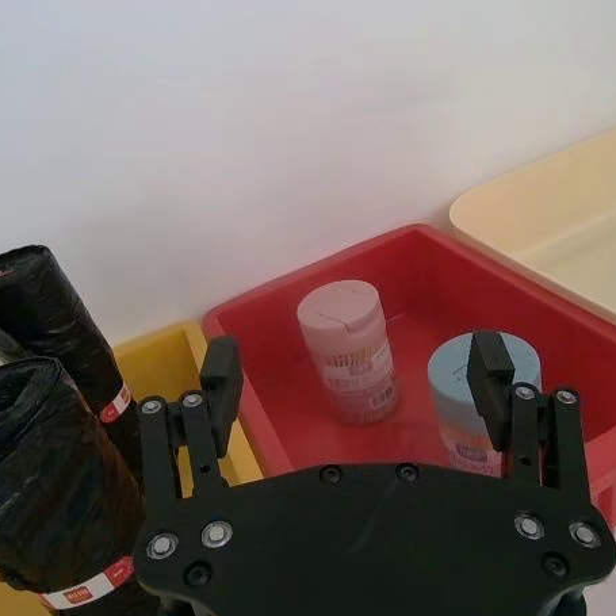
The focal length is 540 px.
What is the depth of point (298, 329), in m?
0.396
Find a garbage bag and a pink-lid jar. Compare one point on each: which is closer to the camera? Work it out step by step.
Garbage bag: pixel (11, 455), depth: about 15.5 cm
Pink-lid jar: pixel (343, 322), depth: about 30.4 cm
Compare the depths: 15.5 < 30.4
Closer to the camera: garbage bag
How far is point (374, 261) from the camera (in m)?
0.408
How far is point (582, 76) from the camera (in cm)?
45.2
